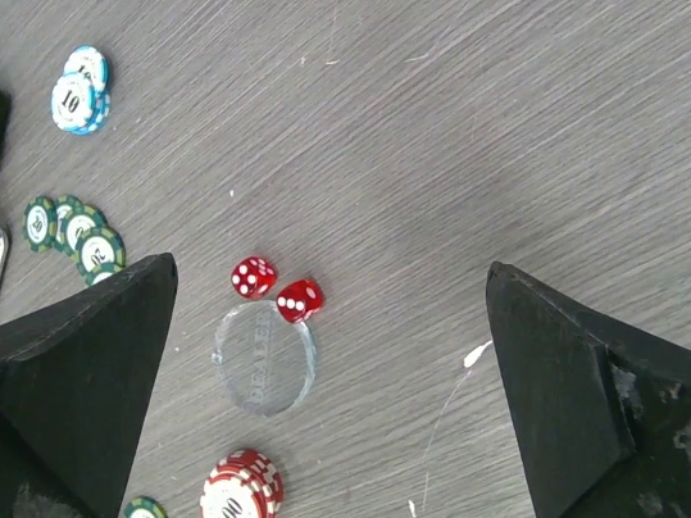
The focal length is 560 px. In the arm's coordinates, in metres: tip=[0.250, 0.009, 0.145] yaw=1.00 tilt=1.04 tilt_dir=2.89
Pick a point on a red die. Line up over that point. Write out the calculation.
Red die: pixel (253, 273)
Spot straight below the gripper: (461, 267)
Gap right in the image: about -0.111 m
Gap up in the image: about -0.005 m
Image right, in the arm's axes = (cos(yaw), sin(yaw)) = (cos(1.00), sin(1.00)) = (0.540, 0.841)
Image up, in the arm's axes = (-sin(yaw), cos(yaw)) = (-0.841, 0.540)
Move = gap right * image right + gap up * image up = -0.111 * (0.540, 0.841) + (-0.005) * (-0.841, 0.540) = (-0.056, -0.096) m
Target = tip + move = (0.250, 0.009) + (-0.056, -0.096) = (0.194, -0.087) m
Distance to move = sqrt((-0.056)^2 + (-0.096)^2) = 0.111 m
Lined up to begin with (within 0.02 m)? 0.111 >= 0.02, so no
